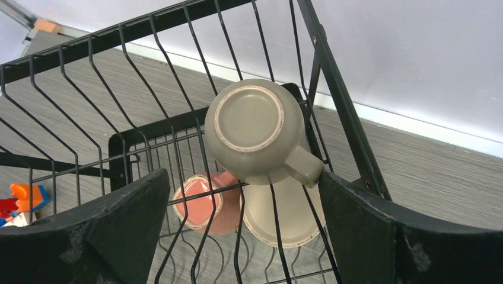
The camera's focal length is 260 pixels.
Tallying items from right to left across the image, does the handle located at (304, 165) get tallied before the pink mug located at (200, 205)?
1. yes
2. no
1. yes
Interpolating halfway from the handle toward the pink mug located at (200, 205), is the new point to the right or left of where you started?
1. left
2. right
1. left
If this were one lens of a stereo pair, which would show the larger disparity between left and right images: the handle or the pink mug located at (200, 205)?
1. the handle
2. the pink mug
1. the handle
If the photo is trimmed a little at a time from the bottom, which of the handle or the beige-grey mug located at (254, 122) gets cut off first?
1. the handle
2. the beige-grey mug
1. the handle
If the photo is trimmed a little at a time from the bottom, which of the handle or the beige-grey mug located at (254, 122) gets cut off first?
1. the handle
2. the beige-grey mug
1. the handle
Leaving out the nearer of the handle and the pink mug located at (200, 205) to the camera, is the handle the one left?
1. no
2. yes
1. no
